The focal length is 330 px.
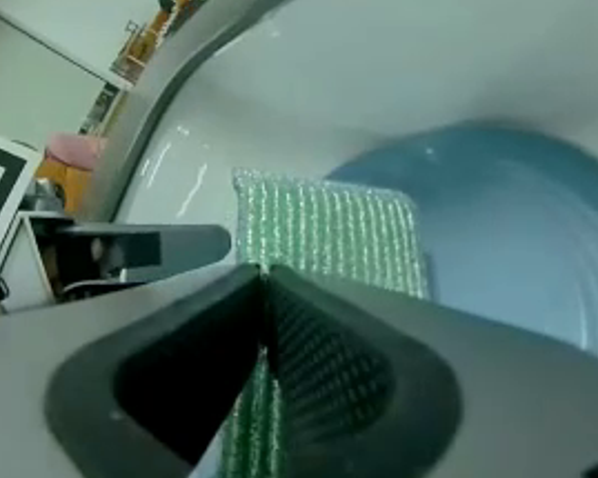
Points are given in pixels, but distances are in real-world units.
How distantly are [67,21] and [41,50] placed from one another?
1.643 ft

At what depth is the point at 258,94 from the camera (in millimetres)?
240

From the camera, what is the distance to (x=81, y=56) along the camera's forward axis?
3.13 m

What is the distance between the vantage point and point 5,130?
2861mm

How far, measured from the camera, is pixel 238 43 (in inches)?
8.03

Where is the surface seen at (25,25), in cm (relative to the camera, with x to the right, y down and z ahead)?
(-324.6, -221.3, 258.8)

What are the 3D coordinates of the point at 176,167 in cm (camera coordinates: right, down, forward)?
(-11.0, -5.9, 28.5)

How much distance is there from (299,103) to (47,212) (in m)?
0.18

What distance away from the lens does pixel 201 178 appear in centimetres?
28.8

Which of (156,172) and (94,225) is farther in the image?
(156,172)

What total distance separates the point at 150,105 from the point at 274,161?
133 mm

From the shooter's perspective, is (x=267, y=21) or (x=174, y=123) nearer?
(x=267, y=21)

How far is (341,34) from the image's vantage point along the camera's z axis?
0.538 feet

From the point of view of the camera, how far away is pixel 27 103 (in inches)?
115.80

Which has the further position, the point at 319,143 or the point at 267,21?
the point at 319,143

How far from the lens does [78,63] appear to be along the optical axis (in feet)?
10.44

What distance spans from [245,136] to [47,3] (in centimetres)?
458.8

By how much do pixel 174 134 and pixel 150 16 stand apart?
4467 millimetres

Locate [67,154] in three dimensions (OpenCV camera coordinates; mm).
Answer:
(-1011, -301, 1245)

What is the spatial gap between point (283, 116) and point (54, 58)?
4.46 m

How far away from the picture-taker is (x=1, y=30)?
2.47m
